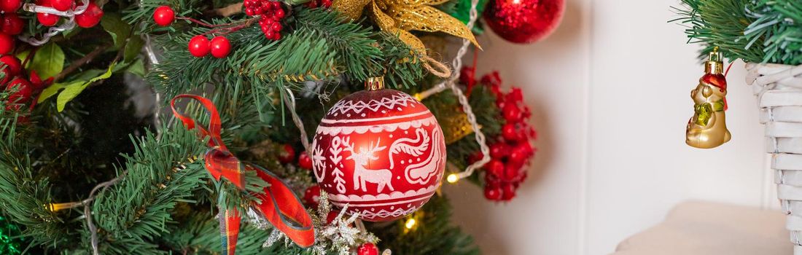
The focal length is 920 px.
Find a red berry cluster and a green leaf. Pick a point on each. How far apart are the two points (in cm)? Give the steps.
Red berry cluster: pixel (507, 143), depth ~ 77.8 cm
Green leaf: pixel (79, 88), depth ~ 59.8 cm
Difference in the image plane ~ 30.2 cm
Depth difference = 77.8 - 59.8 = 18.0 cm
Total distance = sqrt(difference in the image plane**2 + depth difference**2) = sqrt(30.2**2 + 18.0**2) = 35.2 cm
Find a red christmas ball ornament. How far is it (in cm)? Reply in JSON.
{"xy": [379, 153], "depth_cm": 56.2}
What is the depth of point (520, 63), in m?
0.825
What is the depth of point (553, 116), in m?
0.811
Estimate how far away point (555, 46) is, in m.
0.795
